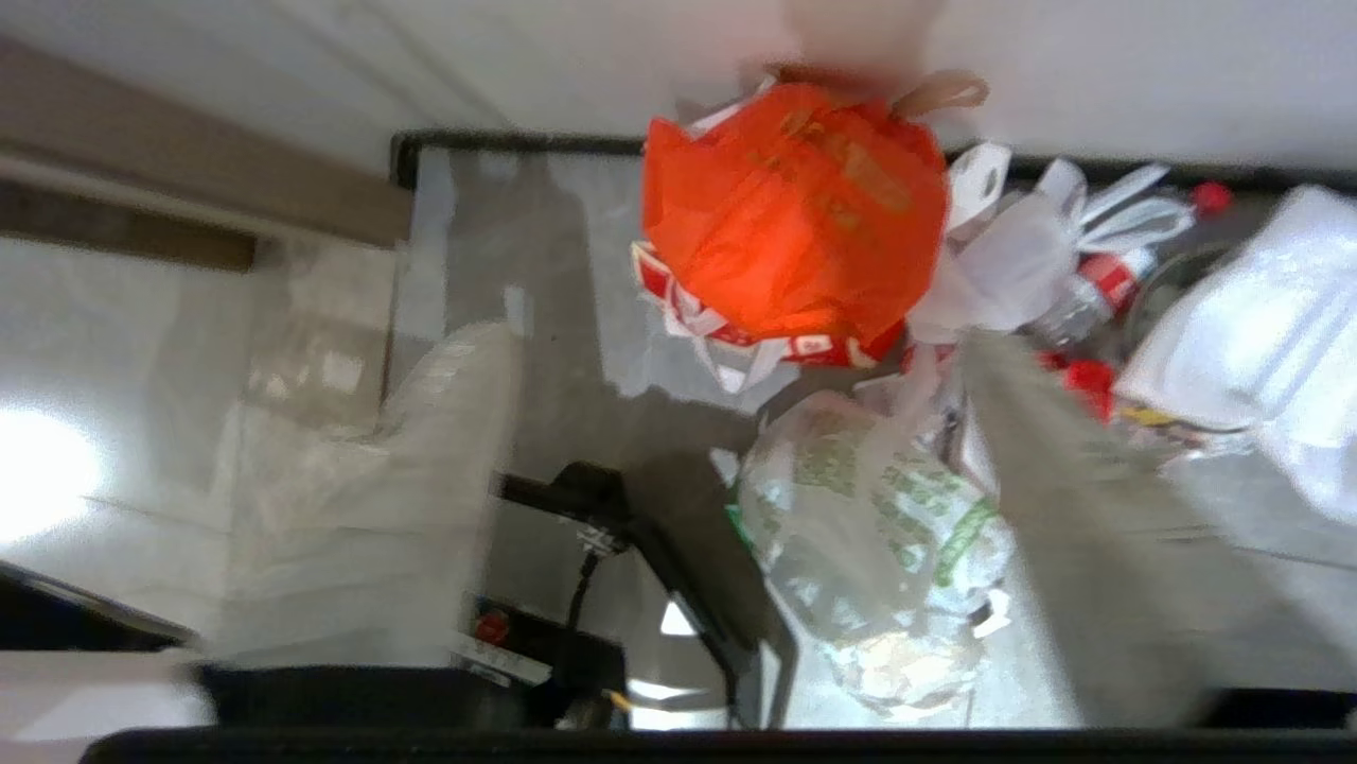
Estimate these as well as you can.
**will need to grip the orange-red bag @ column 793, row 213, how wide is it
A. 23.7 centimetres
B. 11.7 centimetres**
A

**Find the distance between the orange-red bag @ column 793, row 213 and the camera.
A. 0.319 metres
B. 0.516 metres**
B

